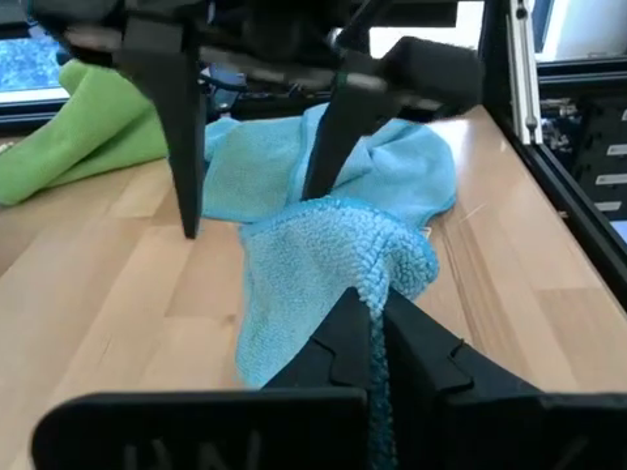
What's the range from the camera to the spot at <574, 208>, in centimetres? 31.3
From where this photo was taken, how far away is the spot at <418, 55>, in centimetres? 18.3
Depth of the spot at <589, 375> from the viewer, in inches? 8.3
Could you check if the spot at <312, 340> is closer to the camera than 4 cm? no
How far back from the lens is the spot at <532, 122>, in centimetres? 39.9
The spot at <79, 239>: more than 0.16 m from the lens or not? yes
